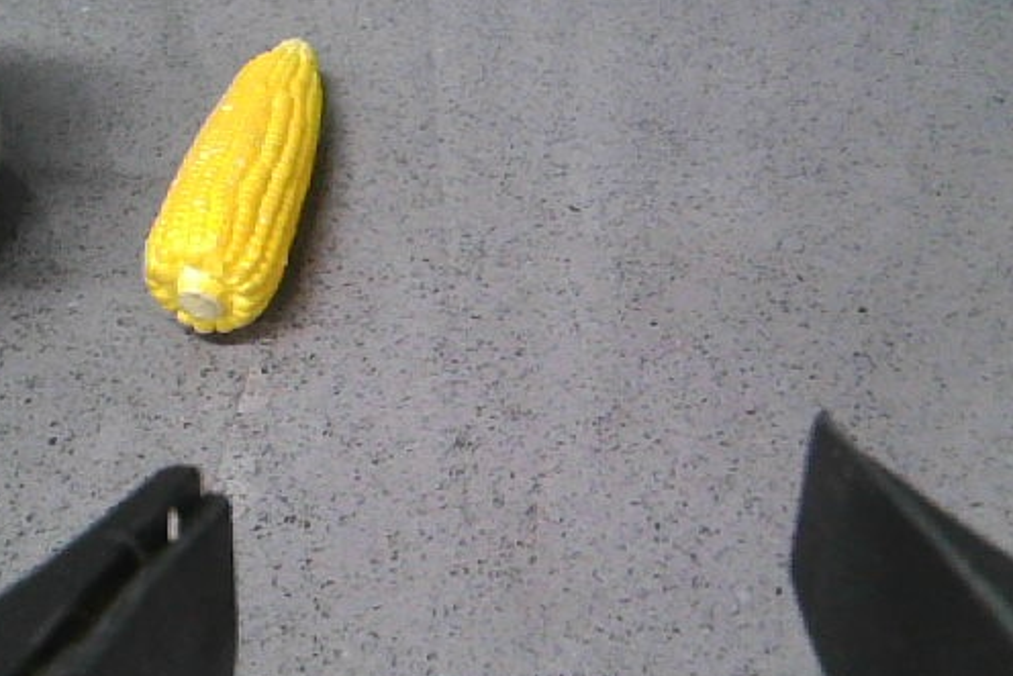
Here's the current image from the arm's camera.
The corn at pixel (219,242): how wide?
1.9 in.
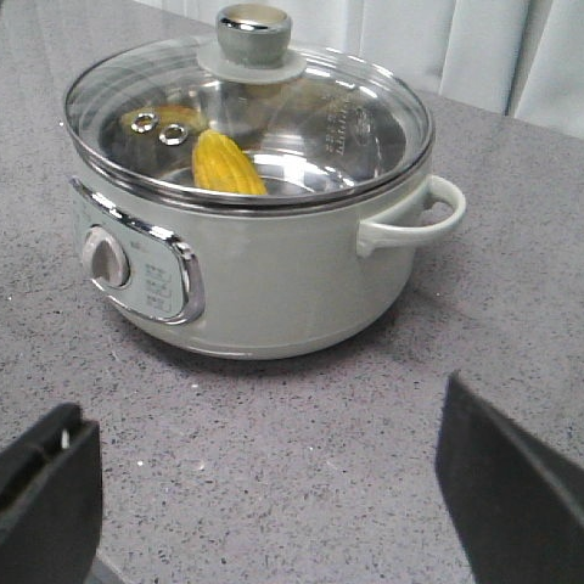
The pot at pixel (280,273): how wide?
9.6 in.
